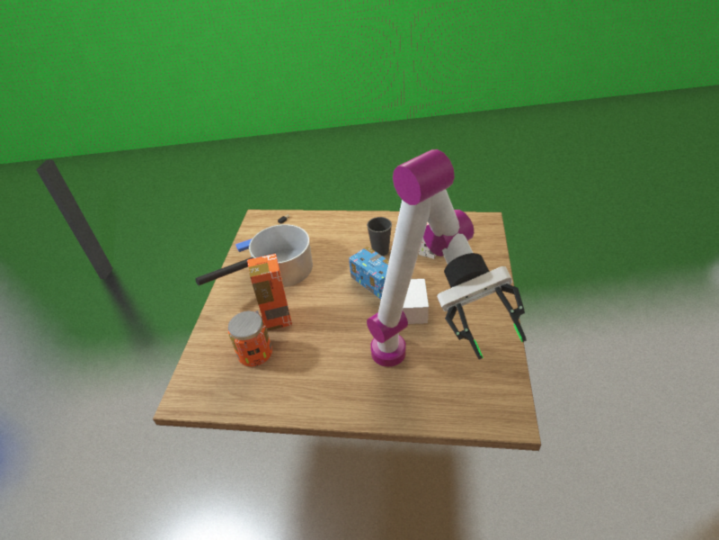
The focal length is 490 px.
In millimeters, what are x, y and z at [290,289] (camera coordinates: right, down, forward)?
(-193, 54, 1381)

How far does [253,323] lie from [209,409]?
0.214 metres

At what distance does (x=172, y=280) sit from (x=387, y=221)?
1.573 m

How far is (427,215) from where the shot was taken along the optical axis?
0.804 metres

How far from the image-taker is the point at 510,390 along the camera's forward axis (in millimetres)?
1099

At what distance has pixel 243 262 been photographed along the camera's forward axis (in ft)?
4.347

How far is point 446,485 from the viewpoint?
170.3 centimetres

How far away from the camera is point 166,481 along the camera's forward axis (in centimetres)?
177.8

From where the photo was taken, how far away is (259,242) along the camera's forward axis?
4.717 feet

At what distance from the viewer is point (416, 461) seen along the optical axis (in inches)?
69.82

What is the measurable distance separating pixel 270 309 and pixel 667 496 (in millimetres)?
1462

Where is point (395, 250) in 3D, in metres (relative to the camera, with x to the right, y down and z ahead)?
(0.065, -0.035, 0.883)

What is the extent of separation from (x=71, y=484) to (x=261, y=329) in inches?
48.54

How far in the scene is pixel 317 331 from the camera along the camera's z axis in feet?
4.138

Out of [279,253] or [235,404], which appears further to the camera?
[279,253]

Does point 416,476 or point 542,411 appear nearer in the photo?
point 416,476

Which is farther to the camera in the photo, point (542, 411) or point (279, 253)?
point (542, 411)

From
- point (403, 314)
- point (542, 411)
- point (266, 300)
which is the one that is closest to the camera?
point (403, 314)

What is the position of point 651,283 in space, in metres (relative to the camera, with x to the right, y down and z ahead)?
(1.383, 0.066, 2.331)

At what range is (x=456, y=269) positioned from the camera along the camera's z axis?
84.6 centimetres

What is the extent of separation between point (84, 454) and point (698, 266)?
9.323 ft

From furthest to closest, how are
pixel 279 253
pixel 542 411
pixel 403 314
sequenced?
1. pixel 542 411
2. pixel 279 253
3. pixel 403 314

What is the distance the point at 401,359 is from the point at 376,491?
77.7 centimetres
